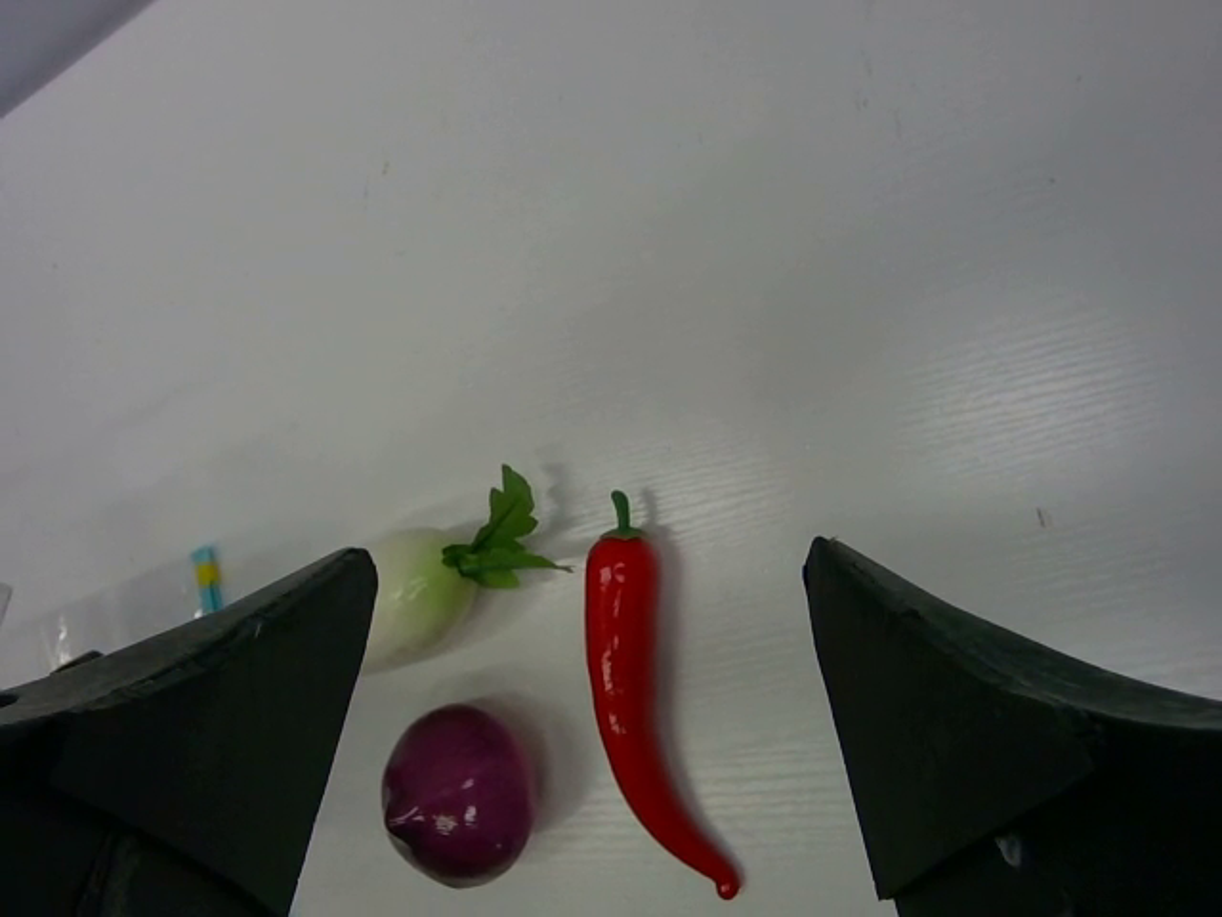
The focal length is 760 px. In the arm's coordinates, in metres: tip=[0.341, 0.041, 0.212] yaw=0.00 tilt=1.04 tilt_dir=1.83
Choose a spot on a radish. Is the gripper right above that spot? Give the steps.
Radish: pixel (422, 583)
Where the gripper would land: (786, 552)
Error right in the image ≈ -0.151 m
Error up in the image ≈ -0.012 m
Image right, in the arm's axes = (cos(yaw), sin(yaw)) = (cos(0.00), sin(0.00)) = (1.000, 0.000)
Image up, in the arm's axes = (-sin(yaw), cos(yaw)) = (0.000, 1.000)
Move = error right · image right + error up · image up = -0.151 · (1.000, 0.000) + (-0.012) · (0.000, 1.000) = (-0.151, -0.012) m
New position = tip + move = (0.341, 0.041) + (-0.151, -0.012) = (0.190, 0.029) m
Length of the move = √((-0.151)² + (-0.012)²) = 0.151 m
Lined up (within 0.02 m)? 0.151 ≥ 0.02, so no
